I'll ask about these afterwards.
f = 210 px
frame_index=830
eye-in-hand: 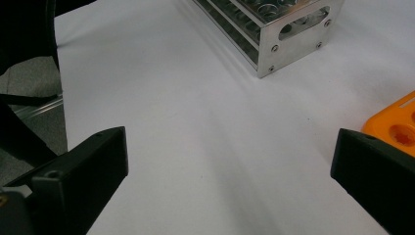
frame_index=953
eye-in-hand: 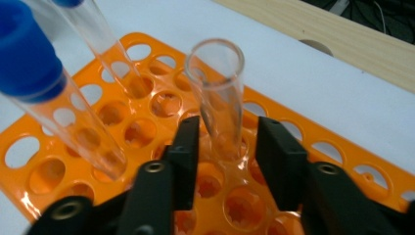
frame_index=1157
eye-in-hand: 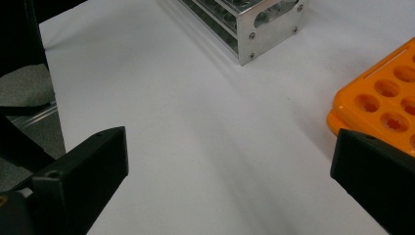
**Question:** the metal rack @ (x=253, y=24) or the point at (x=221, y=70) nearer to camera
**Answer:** the metal rack @ (x=253, y=24)

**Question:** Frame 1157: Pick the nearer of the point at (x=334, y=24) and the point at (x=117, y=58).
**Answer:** the point at (x=334, y=24)

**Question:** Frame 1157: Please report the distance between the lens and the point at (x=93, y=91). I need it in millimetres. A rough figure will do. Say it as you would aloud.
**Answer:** three hundred two millimetres

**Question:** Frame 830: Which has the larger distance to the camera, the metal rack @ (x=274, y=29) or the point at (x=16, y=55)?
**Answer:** the point at (x=16, y=55)

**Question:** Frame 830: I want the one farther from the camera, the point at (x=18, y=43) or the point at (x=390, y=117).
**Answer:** the point at (x=18, y=43)

